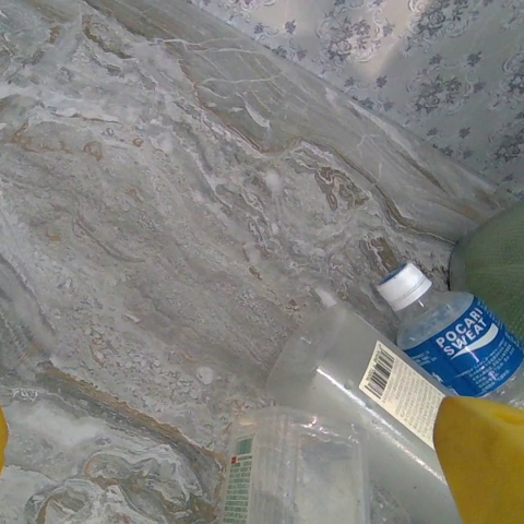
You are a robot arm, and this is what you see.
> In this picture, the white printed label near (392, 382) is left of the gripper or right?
right
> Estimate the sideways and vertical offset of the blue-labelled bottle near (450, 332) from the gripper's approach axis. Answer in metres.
right: 0.146; down: 0.082
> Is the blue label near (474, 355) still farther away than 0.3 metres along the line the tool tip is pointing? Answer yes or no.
No
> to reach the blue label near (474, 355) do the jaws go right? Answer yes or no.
Yes
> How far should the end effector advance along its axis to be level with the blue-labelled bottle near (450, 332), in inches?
6.1
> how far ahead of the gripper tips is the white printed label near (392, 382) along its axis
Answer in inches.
4.2
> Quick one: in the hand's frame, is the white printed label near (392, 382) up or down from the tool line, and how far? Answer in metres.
down: 0.081
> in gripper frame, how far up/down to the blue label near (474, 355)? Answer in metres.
down: 0.092
